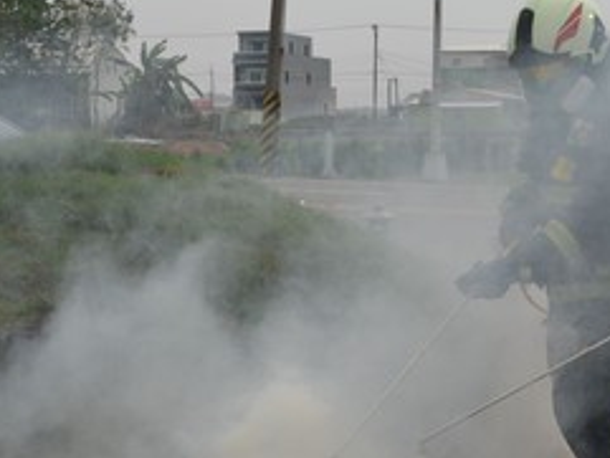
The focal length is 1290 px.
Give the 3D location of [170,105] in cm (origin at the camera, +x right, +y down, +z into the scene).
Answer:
(-127, -117, 1239)

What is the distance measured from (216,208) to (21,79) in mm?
3879

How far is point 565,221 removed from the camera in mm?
4346

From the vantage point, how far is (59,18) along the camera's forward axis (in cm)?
1087

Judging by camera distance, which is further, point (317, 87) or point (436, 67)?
point (317, 87)

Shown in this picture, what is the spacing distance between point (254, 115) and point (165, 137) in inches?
501

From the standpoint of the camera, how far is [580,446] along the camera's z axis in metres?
4.38

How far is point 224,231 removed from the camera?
6848 millimetres

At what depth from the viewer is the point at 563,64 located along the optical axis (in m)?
4.36

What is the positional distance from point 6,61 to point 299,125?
33.6 feet

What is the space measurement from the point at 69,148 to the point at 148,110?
3908 mm

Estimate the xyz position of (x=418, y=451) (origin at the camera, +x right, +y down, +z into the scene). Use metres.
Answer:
(0.41, 0.79, 4.54)

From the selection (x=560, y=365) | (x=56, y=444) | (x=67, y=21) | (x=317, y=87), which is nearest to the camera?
(x=560, y=365)

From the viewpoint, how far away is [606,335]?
435cm

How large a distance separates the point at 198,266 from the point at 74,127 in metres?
3.46

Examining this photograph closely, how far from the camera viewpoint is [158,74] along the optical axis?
12975 mm

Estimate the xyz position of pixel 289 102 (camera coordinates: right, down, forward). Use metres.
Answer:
(-0.28, -2.40, 24.86)

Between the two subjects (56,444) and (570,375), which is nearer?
(570,375)

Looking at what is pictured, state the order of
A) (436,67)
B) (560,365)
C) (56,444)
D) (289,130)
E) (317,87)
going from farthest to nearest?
1. (317,87)
2. (289,130)
3. (436,67)
4. (56,444)
5. (560,365)

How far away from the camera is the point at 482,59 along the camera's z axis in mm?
7667

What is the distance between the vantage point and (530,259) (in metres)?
4.36

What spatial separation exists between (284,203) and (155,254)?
1182mm

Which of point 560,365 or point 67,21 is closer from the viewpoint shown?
point 560,365
